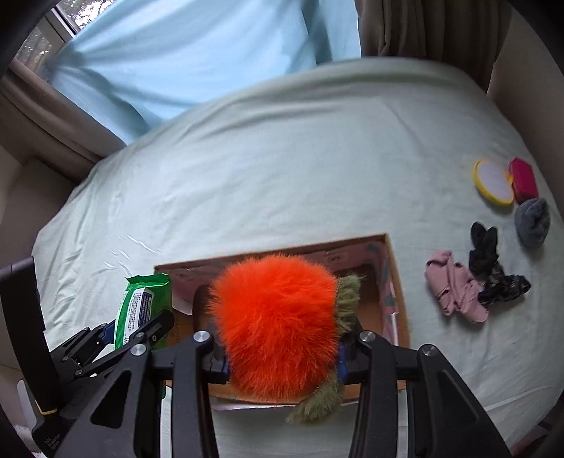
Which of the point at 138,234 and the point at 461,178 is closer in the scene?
the point at 461,178

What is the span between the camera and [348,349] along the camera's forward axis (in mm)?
77

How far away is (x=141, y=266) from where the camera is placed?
1.276 ft

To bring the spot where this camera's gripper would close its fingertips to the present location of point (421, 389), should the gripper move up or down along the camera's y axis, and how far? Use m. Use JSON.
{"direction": "down", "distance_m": 0.018}

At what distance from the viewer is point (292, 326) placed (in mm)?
82

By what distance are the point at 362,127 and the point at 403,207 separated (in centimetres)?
18.2

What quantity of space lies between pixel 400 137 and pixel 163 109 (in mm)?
893

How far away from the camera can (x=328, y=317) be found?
0.085 m

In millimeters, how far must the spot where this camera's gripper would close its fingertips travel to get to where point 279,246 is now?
193

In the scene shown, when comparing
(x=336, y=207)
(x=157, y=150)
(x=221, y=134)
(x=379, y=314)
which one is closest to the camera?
(x=379, y=314)

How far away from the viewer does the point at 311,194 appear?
0.335 meters

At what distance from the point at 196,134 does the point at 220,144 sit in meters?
0.111

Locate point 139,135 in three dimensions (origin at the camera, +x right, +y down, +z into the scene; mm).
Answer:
(-688, -508, 793)

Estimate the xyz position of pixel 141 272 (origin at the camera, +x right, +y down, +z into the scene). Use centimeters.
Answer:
(-29.4, 7.0, 38.3)

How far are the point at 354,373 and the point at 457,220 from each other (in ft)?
1.046

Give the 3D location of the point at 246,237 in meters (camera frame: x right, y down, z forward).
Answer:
(-0.055, -0.003, 0.341)

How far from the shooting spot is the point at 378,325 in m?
0.235

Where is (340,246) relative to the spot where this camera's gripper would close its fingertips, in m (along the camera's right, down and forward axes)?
(0.059, -0.029, 0.085)

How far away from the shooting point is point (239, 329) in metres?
0.082

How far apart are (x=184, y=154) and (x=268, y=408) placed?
0.557 metres

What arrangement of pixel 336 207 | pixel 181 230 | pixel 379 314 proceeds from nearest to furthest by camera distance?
pixel 379 314
pixel 336 207
pixel 181 230

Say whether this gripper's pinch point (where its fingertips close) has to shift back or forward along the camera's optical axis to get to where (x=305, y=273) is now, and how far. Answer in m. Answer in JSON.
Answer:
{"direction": "back", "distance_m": 0.032}

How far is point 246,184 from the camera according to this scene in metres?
0.378

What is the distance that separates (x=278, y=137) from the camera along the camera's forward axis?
0.399 metres

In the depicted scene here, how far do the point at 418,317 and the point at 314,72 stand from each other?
1.808 feet

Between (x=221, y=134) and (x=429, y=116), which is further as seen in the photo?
(x=221, y=134)
